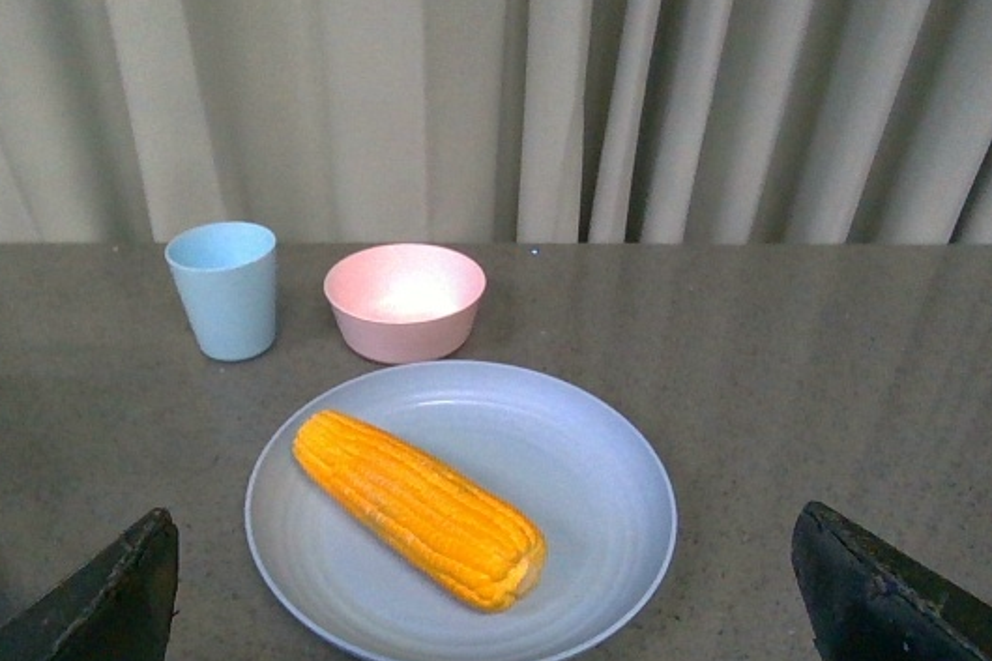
What gripper opening do I need for the corn at pixel [472, 542]? Roughly is fine.
=> approx. 2 inches
what depth is the corn at pixel [472, 542] at
Roughly is fine.
=> approx. 14 inches
